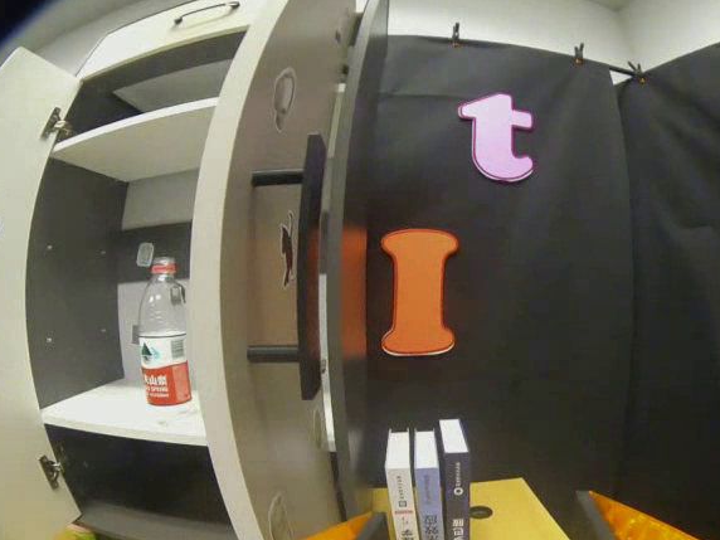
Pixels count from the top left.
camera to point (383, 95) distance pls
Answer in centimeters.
103.5 centimeters.
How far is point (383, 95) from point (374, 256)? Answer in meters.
0.524 meters.
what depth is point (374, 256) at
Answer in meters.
0.972 meters.
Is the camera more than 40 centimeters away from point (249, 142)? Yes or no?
No.
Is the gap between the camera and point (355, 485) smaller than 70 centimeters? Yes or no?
Yes.
